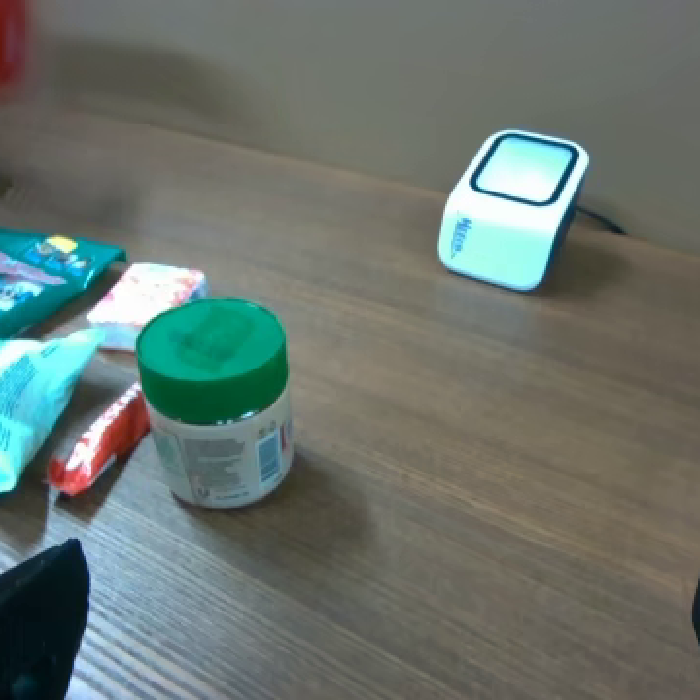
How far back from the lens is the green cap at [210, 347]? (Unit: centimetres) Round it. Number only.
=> 27
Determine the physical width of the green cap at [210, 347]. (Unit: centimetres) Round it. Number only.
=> 6
